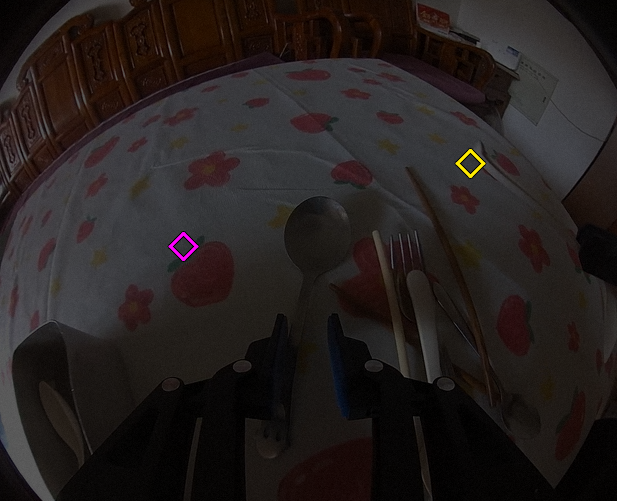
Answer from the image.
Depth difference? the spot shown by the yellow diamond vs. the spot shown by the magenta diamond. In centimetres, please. Close to 5.1 cm.
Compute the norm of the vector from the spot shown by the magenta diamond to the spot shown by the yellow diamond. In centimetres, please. Approximately 30.2 cm.
